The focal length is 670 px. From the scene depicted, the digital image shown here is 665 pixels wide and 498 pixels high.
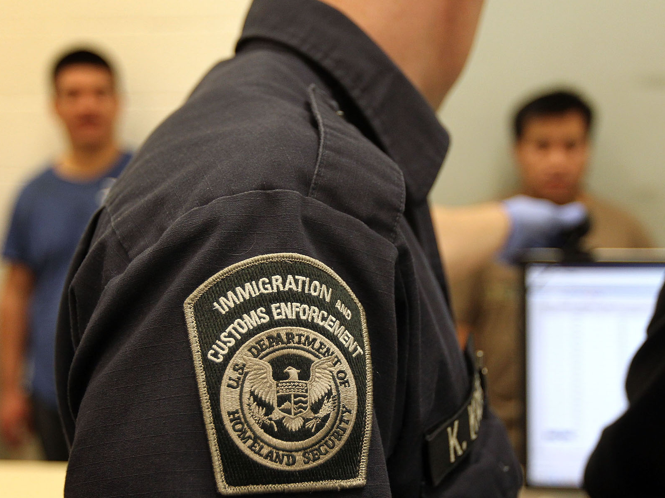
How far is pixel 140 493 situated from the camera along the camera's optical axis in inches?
13.8

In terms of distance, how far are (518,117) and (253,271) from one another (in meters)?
1.49

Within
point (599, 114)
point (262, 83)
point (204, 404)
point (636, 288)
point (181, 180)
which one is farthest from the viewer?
point (599, 114)

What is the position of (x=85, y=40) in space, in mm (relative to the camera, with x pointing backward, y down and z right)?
(-2235, -695, -822)

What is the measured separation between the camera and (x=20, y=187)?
7.65 ft

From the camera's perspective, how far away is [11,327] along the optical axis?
2093 millimetres

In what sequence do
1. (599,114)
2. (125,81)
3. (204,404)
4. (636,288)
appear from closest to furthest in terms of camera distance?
(204,404), (636,288), (599,114), (125,81)

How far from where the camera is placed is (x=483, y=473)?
559 millimetres

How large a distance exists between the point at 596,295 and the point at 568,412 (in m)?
0.19

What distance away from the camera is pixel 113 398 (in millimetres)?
368

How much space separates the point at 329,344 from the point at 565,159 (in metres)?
1.49

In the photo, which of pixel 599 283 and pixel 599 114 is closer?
pixel 599 283

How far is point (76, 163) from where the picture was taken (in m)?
2.06

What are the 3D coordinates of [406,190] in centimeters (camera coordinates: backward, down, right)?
(-58, -5, 6)

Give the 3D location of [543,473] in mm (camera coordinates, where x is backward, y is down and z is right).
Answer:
(-1019, 342, 320)

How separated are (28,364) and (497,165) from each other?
1555mm

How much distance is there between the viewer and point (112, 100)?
2.08m

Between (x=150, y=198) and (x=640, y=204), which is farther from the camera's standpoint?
(x=640, y=204)

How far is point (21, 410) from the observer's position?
2.17 meters

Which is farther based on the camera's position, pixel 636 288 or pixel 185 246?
pixel 636 288

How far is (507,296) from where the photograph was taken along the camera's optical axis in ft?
4.92

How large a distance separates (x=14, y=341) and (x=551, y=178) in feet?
5.47

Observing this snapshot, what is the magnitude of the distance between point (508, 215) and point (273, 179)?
93cm
